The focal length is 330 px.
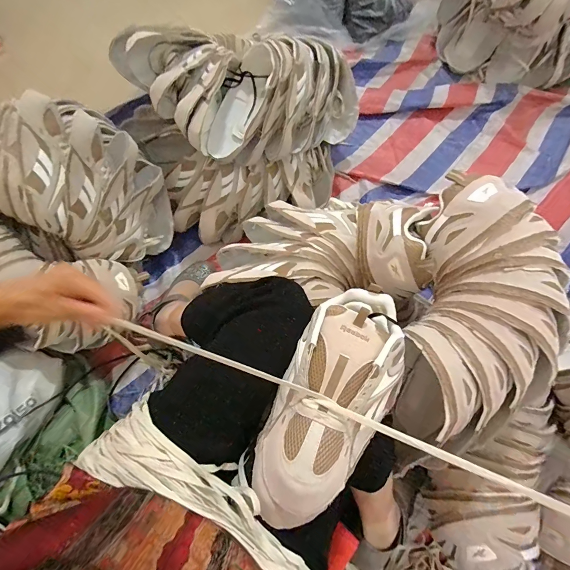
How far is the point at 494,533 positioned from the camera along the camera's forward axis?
465mm

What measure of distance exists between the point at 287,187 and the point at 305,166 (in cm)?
8.0

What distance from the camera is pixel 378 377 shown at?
1.215 feet

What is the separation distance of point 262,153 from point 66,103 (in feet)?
1.437

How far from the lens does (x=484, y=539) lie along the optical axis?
46.4 cm

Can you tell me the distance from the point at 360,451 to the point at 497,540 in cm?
27.7

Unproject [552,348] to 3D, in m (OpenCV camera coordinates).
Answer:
(0.325, 0.077, 0.403)

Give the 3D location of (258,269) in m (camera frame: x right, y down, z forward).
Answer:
(-0.045, -0.026, 0.563)

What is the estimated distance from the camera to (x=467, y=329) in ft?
1.321

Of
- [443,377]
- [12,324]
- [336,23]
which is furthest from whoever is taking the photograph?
[336,23]

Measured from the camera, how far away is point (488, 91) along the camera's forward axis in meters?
0.933

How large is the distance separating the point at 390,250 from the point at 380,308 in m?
0.096

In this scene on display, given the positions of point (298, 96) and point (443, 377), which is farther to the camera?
point (298, 96)

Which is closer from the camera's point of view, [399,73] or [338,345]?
[338,345]

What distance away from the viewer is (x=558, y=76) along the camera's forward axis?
930 millimetres

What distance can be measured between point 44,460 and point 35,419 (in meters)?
0.073

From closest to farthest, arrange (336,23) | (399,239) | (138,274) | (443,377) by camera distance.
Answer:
(443,377)
(399,239)
(138,274)
(336,23)

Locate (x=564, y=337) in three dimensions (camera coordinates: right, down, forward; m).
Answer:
(0.347, 0.066, 0.413)

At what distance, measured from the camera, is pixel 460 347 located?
389mm

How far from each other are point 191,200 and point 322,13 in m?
0.731

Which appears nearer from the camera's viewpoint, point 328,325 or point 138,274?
point 328,325

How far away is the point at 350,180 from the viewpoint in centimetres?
88.9

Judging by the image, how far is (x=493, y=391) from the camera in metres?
0.393
